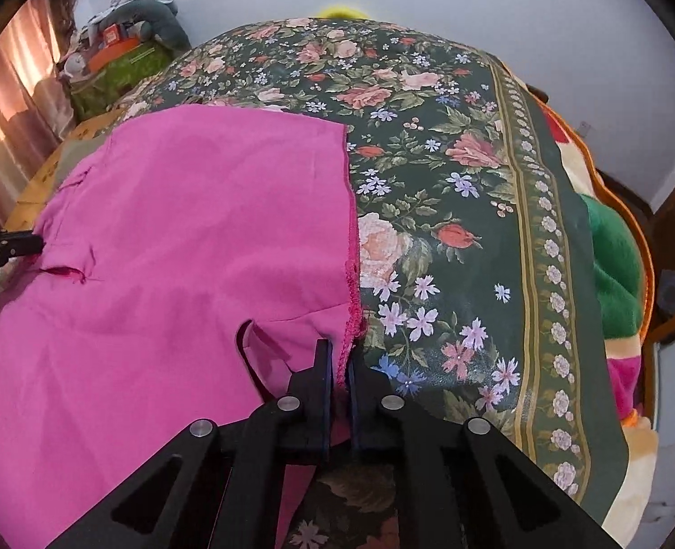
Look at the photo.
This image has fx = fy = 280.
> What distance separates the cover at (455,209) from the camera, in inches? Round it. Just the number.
6
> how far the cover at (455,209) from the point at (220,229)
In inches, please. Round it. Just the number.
5
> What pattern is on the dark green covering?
It has a floral pattern with flowers and leaves.
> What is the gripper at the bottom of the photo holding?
It is holding the edge of a pink piece of fabric.
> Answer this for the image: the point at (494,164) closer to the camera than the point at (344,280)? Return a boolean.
False
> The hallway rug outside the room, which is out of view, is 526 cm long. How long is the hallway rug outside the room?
The hallway rug is 526 cm long.
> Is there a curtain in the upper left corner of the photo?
Yes, there is a curtain in the upper left corner.
